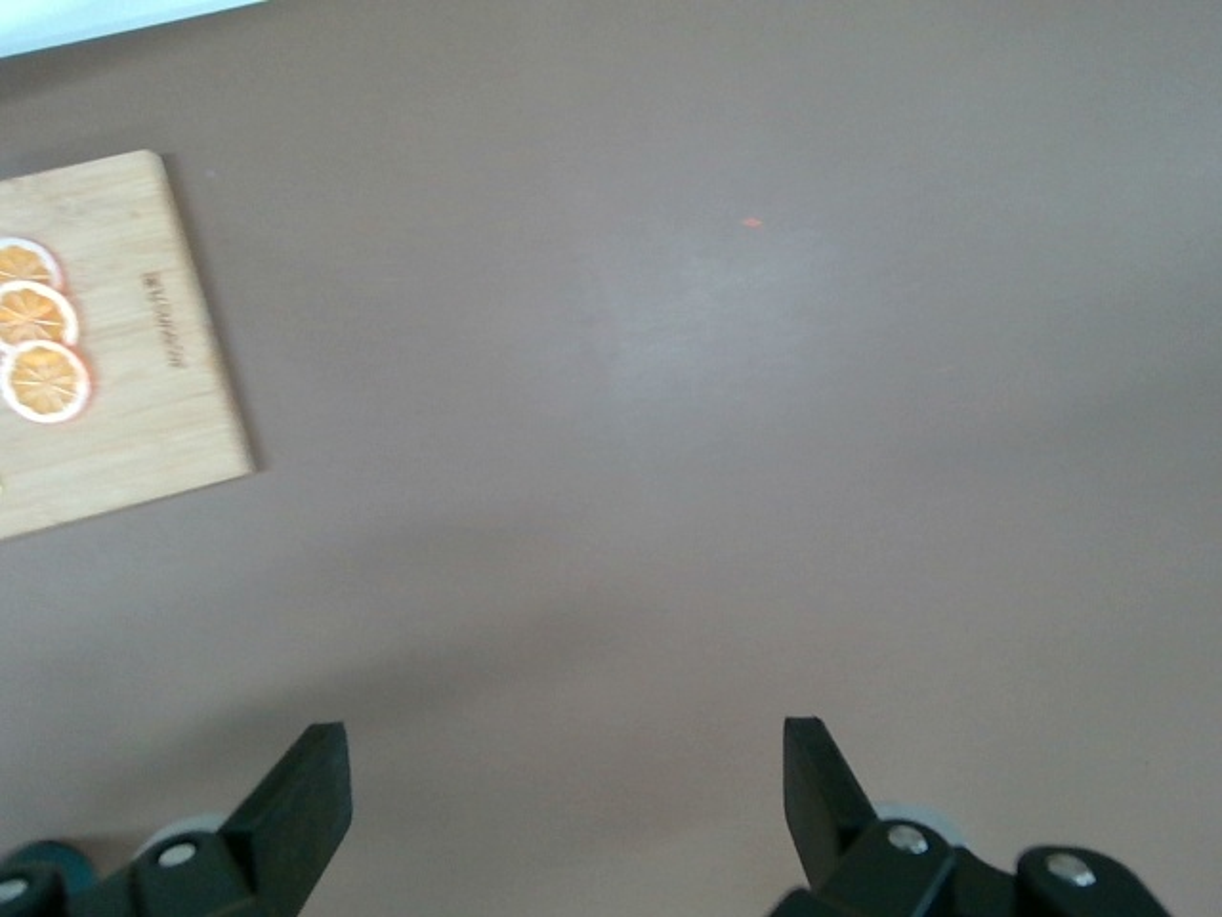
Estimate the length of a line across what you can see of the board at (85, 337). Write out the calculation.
Actual size ≈ 23.6 cm
Opposite edges: (44, 172), (127, 506)
Size in the image = √((127 − 44)² + (506 − 172)²) = 344 px
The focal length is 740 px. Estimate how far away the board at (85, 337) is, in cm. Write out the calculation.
Distance from the camera = focal length × actual size / size in the image = 740 × 23.6 / 344 = 50.8 cm
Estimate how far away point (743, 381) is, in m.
0.576
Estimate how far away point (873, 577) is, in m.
0.596
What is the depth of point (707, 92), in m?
0.558
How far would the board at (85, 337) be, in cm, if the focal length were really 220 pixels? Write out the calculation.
Distance from the camera = focal length × actual size / size in the image = 220 × 23.6 / 344 = 15.1 cm
